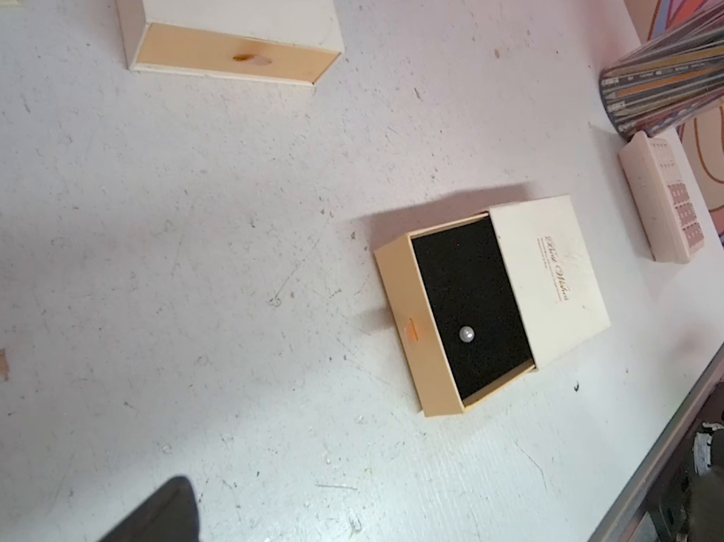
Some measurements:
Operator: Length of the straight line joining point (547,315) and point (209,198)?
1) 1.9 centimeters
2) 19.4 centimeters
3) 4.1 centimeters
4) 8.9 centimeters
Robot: 2
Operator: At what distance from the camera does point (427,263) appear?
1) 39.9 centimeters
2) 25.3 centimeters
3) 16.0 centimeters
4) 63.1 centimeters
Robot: 2
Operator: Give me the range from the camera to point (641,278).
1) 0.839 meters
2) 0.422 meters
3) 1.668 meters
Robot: 2
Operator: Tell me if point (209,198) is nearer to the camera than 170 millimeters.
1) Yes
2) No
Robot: 2
